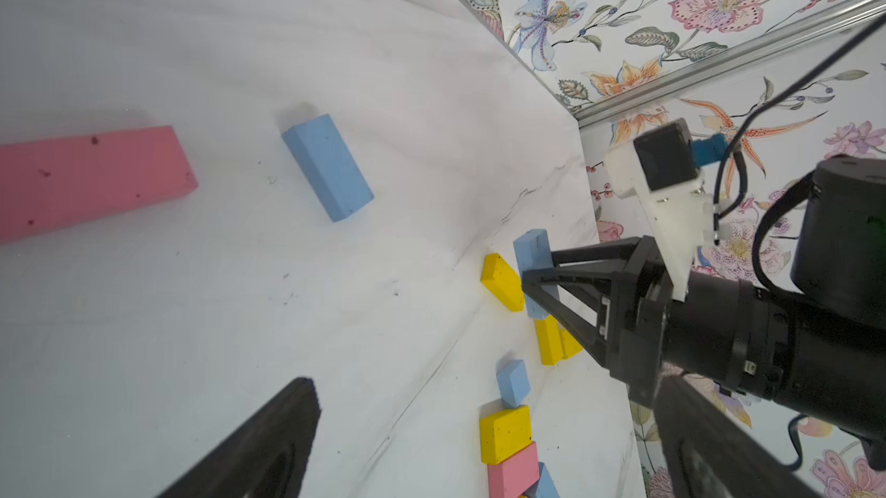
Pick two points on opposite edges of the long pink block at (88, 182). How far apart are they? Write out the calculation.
Real span ≈ 3.1 cm
Opposite edges: (83, 135), (93, 220)
Span in pixels = √((93 − 83)² + (220 − 135)²) = 86 px
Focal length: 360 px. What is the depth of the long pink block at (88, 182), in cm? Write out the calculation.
Distance from the camera = focal length × real span ÷ span in pixels = 360 × 3.1 ÷ 86 = 13.0 cm
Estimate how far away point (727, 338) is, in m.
0.187
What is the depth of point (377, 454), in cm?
21.8
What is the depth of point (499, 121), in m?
0.463
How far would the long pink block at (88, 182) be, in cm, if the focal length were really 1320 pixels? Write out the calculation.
Distance from the camera = focal length × real span ÷ span in pixels = 1320 × 3.1 ÷ 86 = 47.6 cm
